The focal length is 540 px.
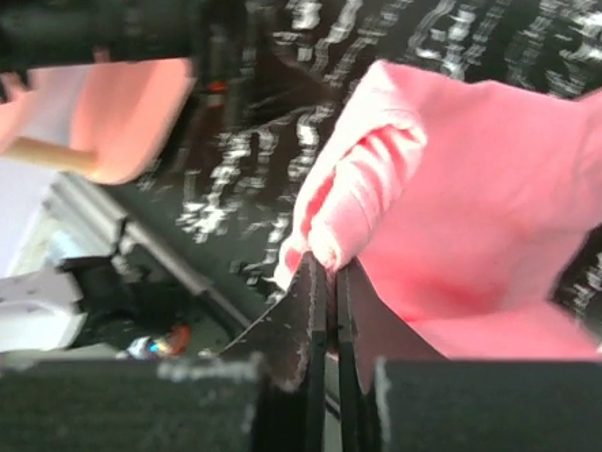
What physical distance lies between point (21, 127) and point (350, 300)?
54.5 centimetres

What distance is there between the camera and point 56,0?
29.9 centimetres

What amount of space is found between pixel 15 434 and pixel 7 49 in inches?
12.70

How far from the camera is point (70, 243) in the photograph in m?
0.781

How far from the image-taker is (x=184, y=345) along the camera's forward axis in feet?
2.083

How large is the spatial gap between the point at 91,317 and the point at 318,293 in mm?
462

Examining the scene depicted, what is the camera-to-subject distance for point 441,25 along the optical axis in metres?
0.497

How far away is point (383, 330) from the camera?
0.091 m

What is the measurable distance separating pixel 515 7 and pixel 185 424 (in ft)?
1.691

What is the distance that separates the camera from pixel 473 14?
1.576 ft

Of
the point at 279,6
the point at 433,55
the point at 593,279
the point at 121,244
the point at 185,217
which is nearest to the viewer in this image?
the point at 593,279

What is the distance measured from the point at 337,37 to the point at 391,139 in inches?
17.60

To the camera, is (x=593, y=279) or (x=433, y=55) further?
(x=433, y=55)

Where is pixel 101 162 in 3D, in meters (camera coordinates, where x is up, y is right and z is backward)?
(0.084, -0.261, -0.714)

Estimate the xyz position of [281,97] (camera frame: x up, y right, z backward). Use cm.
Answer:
(9.0, -1.3, -36.9)

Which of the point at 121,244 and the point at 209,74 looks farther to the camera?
the point at 121,244

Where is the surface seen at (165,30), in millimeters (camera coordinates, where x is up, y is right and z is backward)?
(120, -83, -326)

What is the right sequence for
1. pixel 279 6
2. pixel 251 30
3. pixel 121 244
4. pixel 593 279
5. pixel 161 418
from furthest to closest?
pixel 121 244
pixel 279 6
pixel 593 279
pixel 251 30
pixel 161 418

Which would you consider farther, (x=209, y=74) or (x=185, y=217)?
(x=185, y=217)

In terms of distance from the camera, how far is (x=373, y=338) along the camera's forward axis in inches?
3.46

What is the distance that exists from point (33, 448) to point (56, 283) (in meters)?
0.529

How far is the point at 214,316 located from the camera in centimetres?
61.4

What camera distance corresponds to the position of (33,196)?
809 mm
